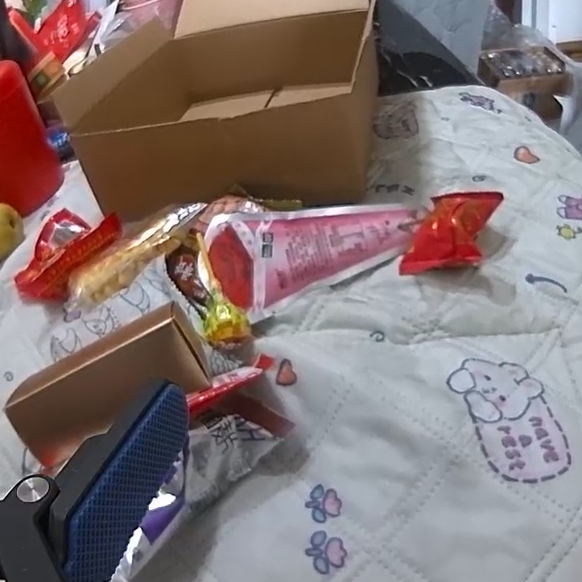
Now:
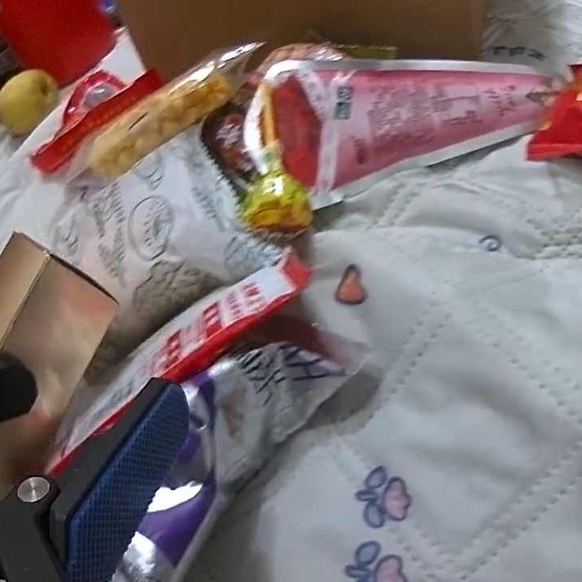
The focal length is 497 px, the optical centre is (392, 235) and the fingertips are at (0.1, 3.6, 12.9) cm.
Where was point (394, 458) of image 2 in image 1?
[327, 477]
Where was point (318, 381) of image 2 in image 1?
[259, 442]
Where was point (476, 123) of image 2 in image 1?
[362, 251]
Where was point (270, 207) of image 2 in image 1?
[226, 325]
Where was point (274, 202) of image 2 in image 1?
[228, 322]
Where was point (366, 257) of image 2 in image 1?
[294, 353]
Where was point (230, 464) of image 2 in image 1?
[196, 489]
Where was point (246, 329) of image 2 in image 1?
[214, 401]
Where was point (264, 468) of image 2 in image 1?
[221, 497]
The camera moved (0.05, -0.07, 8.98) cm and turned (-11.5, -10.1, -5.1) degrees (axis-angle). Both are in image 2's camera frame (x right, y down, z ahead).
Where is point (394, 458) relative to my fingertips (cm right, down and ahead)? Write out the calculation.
Same point in image 1: (327, 477)
Lens distortion: too large to triangulate
Estimated depth ≈ 14.1 cm
Right of the camera ≈ 0.1 cm
Down from the camera ≈ 6.8 cm
From the fingertips = (right, down, depth) - fingertips = (0.1, 6.8, 14.1) - (0.1, 3.6, 12.9) = (0.0, 3.2, 1.2) cm
Would the fingertips close on that exact spot? no
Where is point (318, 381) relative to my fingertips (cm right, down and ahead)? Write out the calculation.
Same point in image 1: (259, 442)
Lens distortion: too large to triangulate
Estimated depth ≈ 14.9 cm
Right of the camera ≈ -2.3 cm
Down from the camera ≈ 4.6 cm
From the fingertips = (right, down, depth) - fingertips = (-2.3, 4.6, 14.9) - (0.1, 3.6, 12.9) = (-2.4, 1.0, 2.0) cm
Would the fingertips close on that exact spot? no
